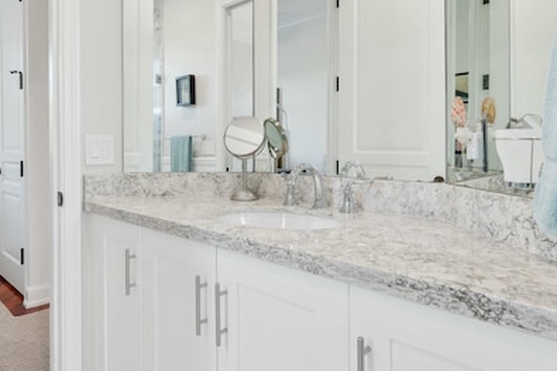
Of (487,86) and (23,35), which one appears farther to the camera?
(23,35)

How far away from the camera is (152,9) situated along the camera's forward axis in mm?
1653

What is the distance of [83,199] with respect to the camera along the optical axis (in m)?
1.47

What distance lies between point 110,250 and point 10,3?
2.51m

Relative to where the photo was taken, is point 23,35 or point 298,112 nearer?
point 298,112

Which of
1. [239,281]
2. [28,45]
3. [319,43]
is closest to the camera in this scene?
[239,281]

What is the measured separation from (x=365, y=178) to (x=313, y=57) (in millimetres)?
481

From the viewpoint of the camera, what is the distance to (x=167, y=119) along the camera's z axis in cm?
173

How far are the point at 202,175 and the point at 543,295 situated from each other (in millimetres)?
1336

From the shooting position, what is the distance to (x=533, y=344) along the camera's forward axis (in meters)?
0.62

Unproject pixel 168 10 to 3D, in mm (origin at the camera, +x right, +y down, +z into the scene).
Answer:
(-479, -763, 1688)

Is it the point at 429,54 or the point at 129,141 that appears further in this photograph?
the point at 129,141

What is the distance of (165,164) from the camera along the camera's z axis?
5.65 ft

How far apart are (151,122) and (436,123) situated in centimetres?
108

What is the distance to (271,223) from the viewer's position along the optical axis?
145cm

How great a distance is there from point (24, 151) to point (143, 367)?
6.43 ft

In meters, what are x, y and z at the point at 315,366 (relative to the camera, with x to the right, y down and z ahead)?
(0.06, 0.35, 0.86)

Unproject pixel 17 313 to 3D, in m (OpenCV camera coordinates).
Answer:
(-1.67, 0.82, 2.52)

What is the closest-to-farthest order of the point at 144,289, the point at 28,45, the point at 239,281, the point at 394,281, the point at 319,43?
the point at 394,281, the point at 239,281, the point at 144,289, the point at 319,43, the point at 28,45

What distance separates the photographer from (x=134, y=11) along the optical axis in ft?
5.26

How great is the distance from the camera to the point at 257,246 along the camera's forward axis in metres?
0.91

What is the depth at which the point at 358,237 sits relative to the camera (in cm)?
98

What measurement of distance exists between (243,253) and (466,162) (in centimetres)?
65
